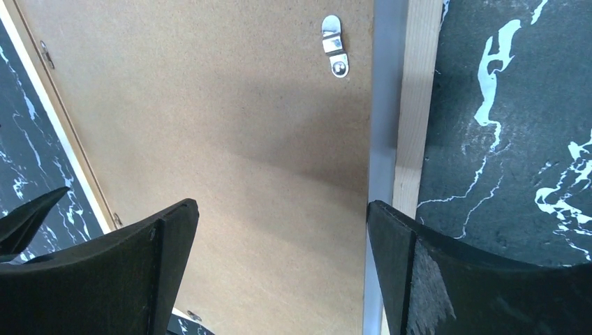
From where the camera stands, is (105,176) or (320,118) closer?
(320,118)

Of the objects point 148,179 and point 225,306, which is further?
point 225,306

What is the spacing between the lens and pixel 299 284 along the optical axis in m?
0.233

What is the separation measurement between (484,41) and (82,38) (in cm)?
27.0

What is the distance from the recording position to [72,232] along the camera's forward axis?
1.425 feet

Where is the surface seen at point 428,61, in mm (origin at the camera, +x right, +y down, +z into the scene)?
(68, -56, 154)

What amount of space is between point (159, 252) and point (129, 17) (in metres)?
0.165

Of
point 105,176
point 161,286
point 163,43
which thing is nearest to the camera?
point 161,286

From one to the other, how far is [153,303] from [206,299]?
24.8 cm

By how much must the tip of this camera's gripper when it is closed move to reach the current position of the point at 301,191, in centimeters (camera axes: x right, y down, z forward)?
(1.1, -0.5, 4.0)

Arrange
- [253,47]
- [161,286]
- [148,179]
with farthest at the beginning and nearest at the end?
[148,179] > [253,47] > [161,286]

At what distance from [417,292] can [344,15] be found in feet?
0.375

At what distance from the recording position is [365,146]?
6.17 inches

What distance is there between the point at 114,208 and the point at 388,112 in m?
0.313

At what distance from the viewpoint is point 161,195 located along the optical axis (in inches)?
10.72

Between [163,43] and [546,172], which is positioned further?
[163,43]

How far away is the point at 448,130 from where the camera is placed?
0.174 m

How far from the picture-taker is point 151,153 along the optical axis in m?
0.250

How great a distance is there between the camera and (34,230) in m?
0.315

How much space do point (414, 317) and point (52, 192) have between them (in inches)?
14.49

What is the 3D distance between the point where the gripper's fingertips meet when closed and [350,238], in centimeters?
6.2

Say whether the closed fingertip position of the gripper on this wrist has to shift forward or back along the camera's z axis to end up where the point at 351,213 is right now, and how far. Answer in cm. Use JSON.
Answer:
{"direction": "forward", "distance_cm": 3.0}

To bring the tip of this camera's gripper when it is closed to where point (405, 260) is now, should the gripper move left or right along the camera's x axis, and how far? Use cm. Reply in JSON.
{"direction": "right", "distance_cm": 4.4}

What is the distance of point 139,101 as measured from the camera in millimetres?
227

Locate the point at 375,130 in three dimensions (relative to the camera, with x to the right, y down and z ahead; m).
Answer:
(0.041, -0.020, 0.155)

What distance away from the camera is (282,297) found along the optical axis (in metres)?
0.254

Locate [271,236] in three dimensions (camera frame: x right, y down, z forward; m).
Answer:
(-0.019, 0.048, 0.224)
